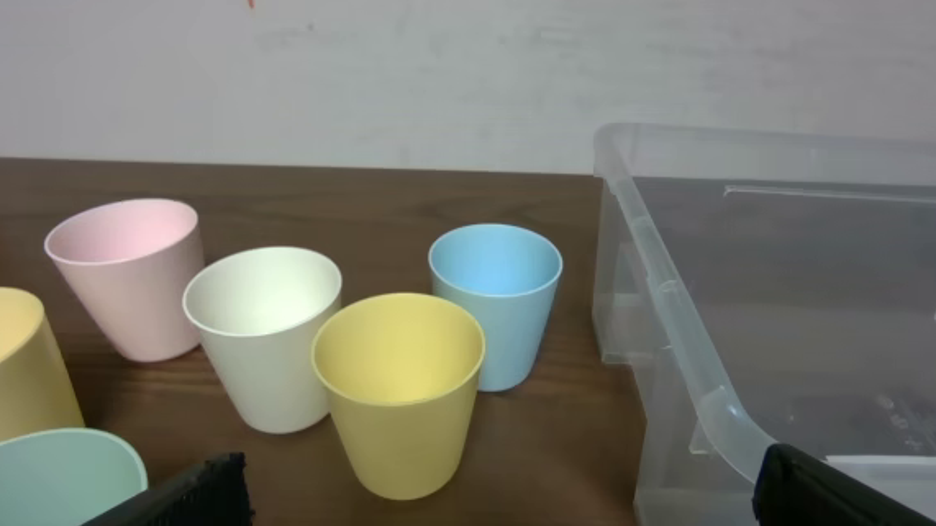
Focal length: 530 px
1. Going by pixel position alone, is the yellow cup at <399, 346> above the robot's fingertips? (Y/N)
Y.
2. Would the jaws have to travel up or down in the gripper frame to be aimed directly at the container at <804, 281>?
Down.
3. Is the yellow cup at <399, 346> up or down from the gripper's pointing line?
Down.
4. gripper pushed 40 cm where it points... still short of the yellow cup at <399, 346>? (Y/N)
N.
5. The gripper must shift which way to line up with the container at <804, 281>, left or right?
right
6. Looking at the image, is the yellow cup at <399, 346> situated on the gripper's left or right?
left
